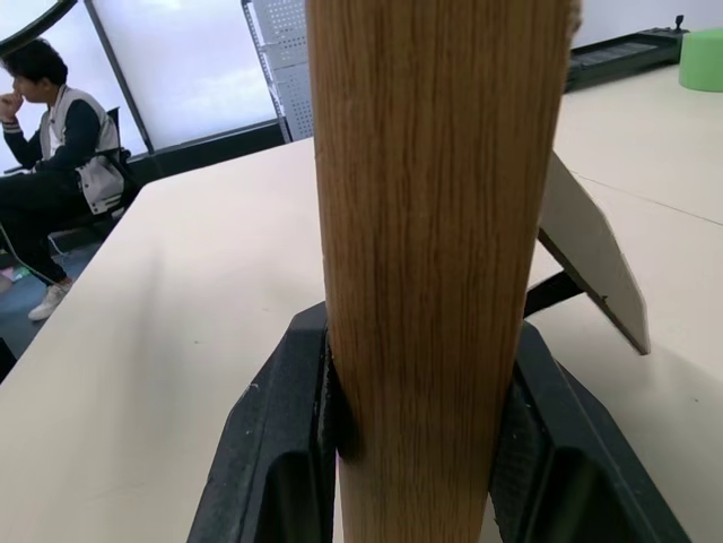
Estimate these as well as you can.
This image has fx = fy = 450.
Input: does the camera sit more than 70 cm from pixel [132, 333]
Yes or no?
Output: No
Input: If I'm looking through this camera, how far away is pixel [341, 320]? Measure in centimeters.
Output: Roughly 6.3 cm from the viewpoint.
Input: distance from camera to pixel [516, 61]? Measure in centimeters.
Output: Depth: 5.2 cm.
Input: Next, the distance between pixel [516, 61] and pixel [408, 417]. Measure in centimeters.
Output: roughly 5.0 cm
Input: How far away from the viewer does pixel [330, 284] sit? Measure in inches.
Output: Estimated at 2.5 in.
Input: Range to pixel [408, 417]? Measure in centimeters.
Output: Somewhere near 6.7 cm.
